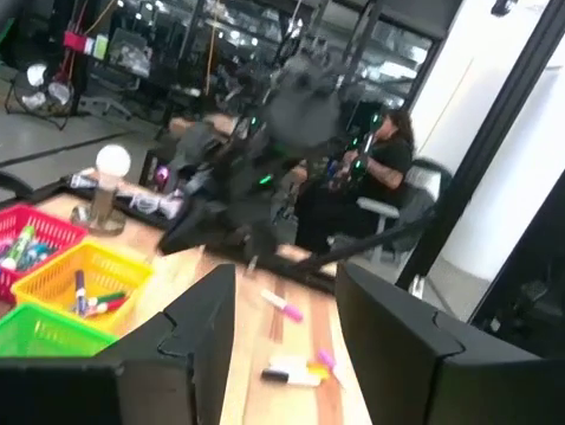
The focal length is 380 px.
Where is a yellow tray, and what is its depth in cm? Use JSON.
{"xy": [116, 272], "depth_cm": 54.1}
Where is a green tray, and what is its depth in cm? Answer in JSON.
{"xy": [32, 334], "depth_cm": 39.1}
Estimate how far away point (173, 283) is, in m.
0.63
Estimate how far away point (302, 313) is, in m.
0.69
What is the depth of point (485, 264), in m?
3.42
